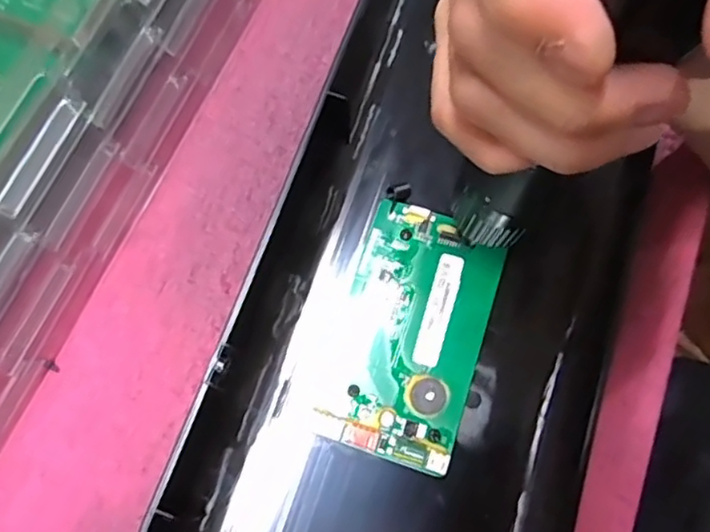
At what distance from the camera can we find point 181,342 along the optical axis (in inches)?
10.82

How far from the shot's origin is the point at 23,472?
0.846 feet

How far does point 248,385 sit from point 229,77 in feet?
0.50

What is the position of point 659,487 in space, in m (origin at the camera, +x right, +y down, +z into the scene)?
(0.192, 0.140, 0.403)

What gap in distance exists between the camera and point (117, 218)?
11.42 inches

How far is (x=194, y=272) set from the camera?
0.28m

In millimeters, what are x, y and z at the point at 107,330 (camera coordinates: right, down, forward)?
(-107, 28, 277)

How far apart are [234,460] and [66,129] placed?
0.479ft

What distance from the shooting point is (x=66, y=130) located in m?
0.25

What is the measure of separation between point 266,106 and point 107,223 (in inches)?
3.68

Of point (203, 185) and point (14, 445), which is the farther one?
point (203, 185)

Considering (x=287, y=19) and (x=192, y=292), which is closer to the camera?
(x=192, y=292)

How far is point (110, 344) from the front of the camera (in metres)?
0.28

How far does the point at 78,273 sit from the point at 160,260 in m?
0.03

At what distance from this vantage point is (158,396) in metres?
0.27

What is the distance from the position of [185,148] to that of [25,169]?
3.28 inches

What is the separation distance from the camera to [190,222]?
29.3 centimetres

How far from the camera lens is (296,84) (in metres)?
0.32

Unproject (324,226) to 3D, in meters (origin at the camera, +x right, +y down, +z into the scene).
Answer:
(-0.014, -0.018, 0.290)

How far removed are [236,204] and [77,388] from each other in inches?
4.14

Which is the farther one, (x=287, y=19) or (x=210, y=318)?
(x=287, y=19)
